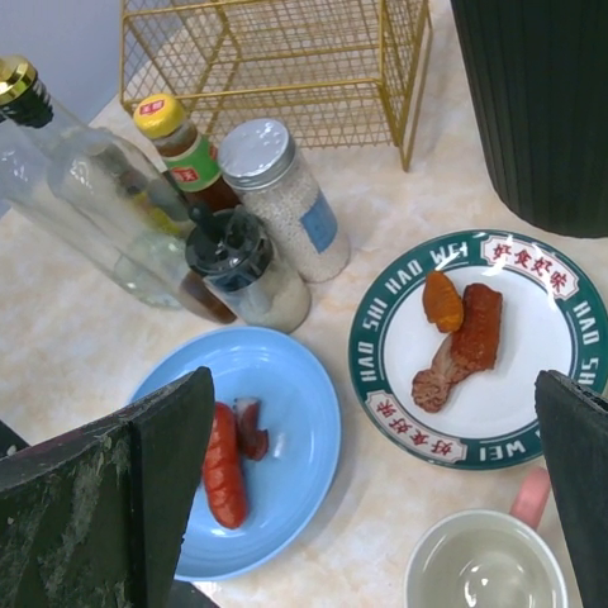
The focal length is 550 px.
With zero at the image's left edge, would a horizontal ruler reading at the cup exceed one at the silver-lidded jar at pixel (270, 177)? yes
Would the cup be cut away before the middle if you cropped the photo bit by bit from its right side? yes
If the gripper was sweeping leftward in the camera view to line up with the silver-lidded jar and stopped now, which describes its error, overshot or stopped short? stopped short
